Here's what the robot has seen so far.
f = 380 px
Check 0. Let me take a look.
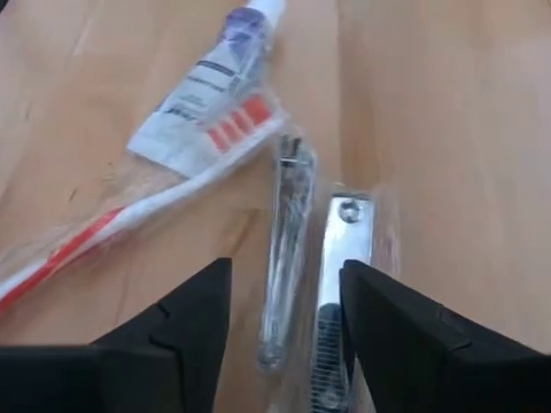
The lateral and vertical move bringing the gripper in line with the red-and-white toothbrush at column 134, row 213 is 2.3 inches to the left and 0.2 inches up.
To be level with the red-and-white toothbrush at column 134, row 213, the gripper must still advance 1.4 inches.
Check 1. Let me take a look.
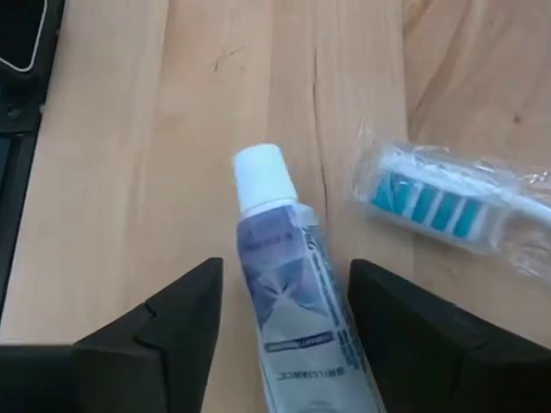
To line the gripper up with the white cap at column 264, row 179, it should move 0.4 inches to the left and 1.1 inches up.
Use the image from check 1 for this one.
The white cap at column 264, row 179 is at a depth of 4.0 inches.
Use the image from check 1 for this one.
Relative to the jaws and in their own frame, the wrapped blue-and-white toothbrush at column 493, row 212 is 2.0 inches to the right, 0.8 inches up and 0.2 inches back.
